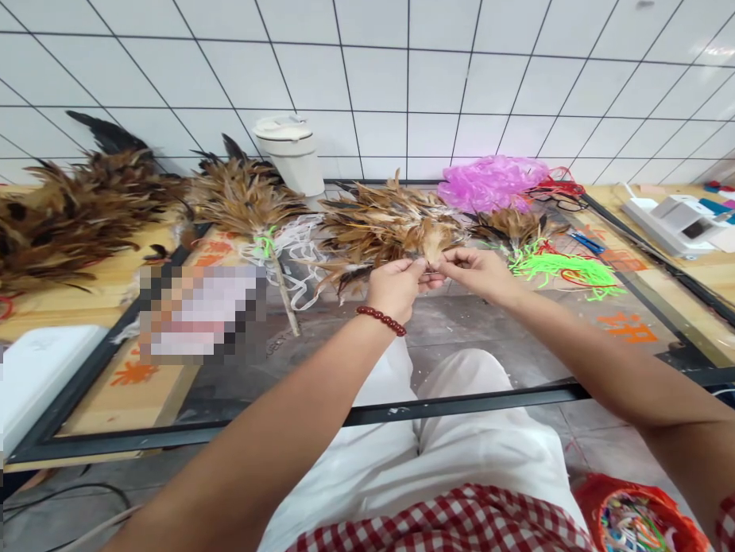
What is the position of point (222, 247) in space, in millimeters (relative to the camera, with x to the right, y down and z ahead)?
(-225, -60, 461)

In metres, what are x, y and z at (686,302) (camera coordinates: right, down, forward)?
(0.474, 0.053, 0.285)

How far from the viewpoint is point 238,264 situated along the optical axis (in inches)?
17.12

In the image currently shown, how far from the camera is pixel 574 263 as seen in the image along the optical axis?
0.339 m

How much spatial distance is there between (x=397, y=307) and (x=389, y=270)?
0.066m

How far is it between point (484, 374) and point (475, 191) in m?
0.479

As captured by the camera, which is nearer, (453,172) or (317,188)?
(453,172)

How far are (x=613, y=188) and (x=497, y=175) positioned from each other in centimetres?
38.8

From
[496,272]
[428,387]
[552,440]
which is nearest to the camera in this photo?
[496,272]

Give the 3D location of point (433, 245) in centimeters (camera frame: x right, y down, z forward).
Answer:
(8.2, -5.1, 30.2)

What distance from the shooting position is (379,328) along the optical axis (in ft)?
0.823

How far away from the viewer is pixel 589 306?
1079 mm

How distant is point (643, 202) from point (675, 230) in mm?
124

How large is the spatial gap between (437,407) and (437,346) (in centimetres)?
86.6

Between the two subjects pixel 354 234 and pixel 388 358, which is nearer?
pixel 354 234

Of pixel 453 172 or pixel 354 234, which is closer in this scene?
pixel 354 234

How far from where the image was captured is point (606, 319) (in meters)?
0.983

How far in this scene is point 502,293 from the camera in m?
0.250

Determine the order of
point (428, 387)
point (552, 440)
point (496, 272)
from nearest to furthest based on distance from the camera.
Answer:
point (496, 272), point (552, 440), point (428, 387)

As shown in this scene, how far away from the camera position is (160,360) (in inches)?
12.78

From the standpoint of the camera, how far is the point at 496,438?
0.342 metres

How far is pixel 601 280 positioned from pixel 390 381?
411 mm

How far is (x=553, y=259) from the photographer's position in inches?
13.64
